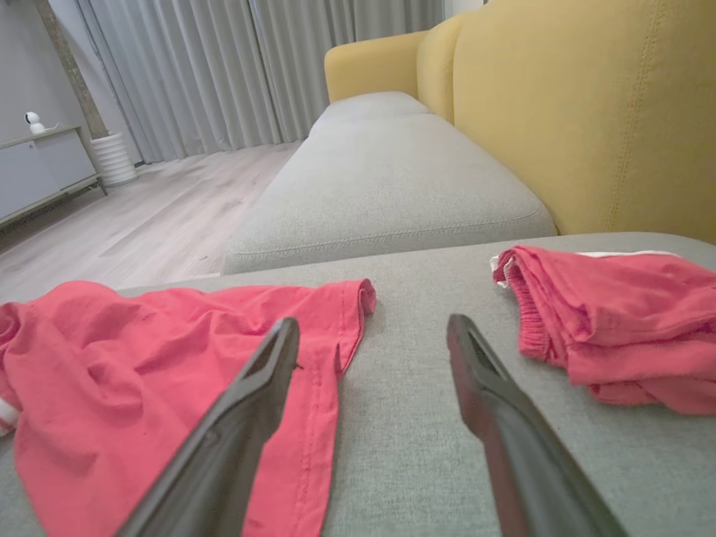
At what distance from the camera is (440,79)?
155.9cm

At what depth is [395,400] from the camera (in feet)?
0.720

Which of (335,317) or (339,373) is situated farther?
(335,317)

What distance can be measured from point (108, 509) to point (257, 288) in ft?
0.613

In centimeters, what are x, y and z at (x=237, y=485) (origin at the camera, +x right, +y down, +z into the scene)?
(-2.2, 4.0, 6.5)

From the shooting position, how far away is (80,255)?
5.648 feet

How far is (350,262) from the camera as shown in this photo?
0.420 meters

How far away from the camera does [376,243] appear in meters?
0.564

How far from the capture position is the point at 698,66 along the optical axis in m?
0.391

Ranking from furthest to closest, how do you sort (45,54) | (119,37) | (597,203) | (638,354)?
(119,37) → (45,54) → (597,203) → (638,354)

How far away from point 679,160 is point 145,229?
209.3 centimetres

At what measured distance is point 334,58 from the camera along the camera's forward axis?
253.9cm

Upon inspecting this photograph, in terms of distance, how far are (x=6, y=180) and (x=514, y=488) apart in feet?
9.219

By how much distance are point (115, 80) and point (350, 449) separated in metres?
4.330

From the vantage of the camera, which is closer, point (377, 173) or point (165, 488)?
point (165, 488)

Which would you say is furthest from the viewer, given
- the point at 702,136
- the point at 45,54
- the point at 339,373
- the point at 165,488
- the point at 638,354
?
the point at 45,54

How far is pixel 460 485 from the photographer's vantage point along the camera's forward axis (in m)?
0.171

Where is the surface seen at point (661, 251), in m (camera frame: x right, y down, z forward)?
(0.313, -0.018, 0.366)

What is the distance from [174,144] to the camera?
12.186 ft

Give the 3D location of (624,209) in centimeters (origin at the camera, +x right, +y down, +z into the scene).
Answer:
(35.7, -8.0, 48.4)

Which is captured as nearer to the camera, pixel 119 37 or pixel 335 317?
pixel 335 317

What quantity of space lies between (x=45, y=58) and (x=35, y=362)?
11.649 feet

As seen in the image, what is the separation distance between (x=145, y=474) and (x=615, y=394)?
25.5 cm
